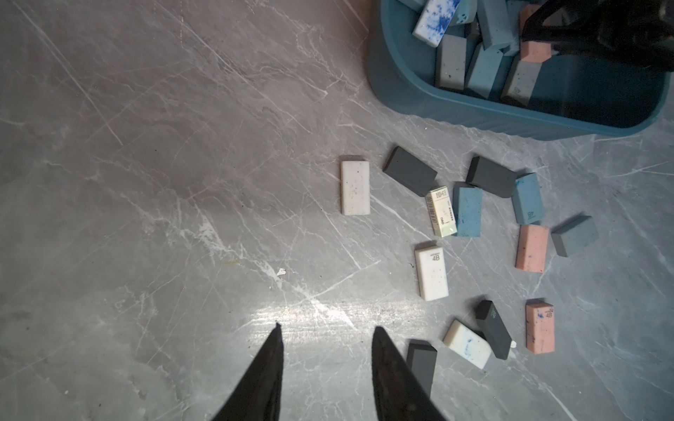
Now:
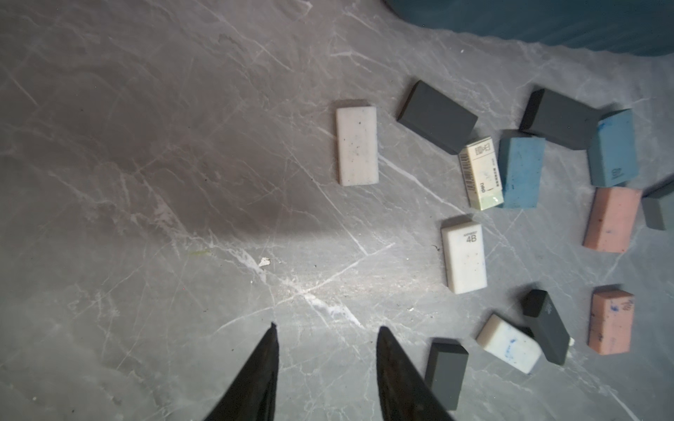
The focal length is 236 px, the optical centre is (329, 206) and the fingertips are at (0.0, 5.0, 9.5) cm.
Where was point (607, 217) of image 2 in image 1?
[528, 246]
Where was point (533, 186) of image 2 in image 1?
[476, 221]
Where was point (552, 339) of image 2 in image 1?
[497, 338]
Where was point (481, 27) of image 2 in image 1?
[438, 116]
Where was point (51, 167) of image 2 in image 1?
[124, 190]
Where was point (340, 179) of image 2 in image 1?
[342, 210]
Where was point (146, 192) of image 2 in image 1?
[195, 213]
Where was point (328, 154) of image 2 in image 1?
[334, 192]
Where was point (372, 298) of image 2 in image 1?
[363, 304]
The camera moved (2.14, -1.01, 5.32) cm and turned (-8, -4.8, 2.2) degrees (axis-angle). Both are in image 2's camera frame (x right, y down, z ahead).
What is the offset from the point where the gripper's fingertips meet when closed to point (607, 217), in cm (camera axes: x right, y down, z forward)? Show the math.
In image 1: (528, 246)
Lens distortion: small
With the camera's turn undone = (528, 246) rotated by (8, 4.8, -2.2) degrees = (563, 206)
Disparity in x = 563 - 607 = -44 px
Pixels from centre = 563 - 329 = 234 px
Depth = (focal length * move right - pixels from centre * move ahead) / disparity = (236 * 2.14 - 234 * 5.32) / (-44) = (505.04 - 1244.88) / (-44) = -739.84 / (-44) = 16.8 cm
Right of the camera = (x - centre x) * depth / focal length = (607 - 329) * 16.8 / 236 = 19.8 cm
Down from the camera = (y - centre y) * depth / focal length = (217 - 206) * 16.8 / 236 = 0.8 cm
Offset = (right, down, depth) - fingertips = (19.8, 0.8, 16.8) - (0.0, 5.0, 9.5) = (19.8, -4.2, 7.3) cm
Would closing now pinch that exact spot? no
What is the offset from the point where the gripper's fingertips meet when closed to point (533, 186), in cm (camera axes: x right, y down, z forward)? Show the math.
In image 1: (476, 221)
Lens distortion: small
With the camera's turn undone = (476, 221) rotated by (8, 4.8, -2.2) degrees = (505, 181)
Disparity in x = 505 - 533 = -28 px
Pixels from centre = 505 - 329 = 176 px
Depth = (focal length * move right - pixels from centre * move ahead) / disparity = (236 * 2.14 - 176 * 5.32) / (-28) = (505.04 - 936.32) / (-28) = -431.28 / (-28) = 15.4 cm
Right of the camera = (x - centre x) * depth / focal length = (533 - 329) * 15.4 / 236 = 13.3 cm
Down from the camera = (y - centre y) * depth / focal length = (186 - 206) * 15.4 / 236 = -1.3 cm
Offset = (right, down, depth) - fingertips = (13.3, -1.3, 15.4) - (0.0, 5.0, 9.5) = (13.3, -6.3, 5.9) cm
Would closing now pinch that exact spot? no
